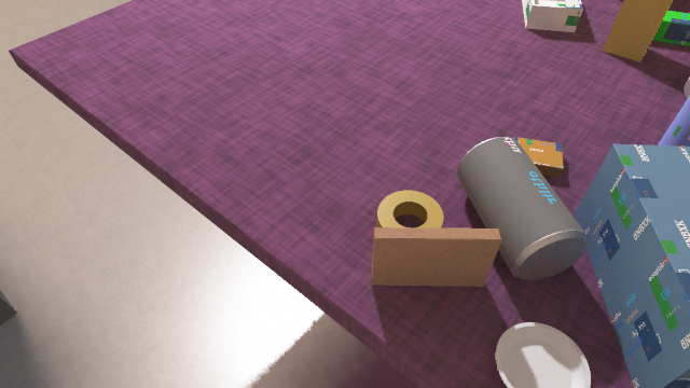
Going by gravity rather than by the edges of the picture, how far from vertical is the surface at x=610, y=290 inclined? 0°.
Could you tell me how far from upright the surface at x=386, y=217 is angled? 90°.
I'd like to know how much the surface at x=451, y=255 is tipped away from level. 90°.
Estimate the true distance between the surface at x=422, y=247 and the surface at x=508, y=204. 8.8 centimeters.
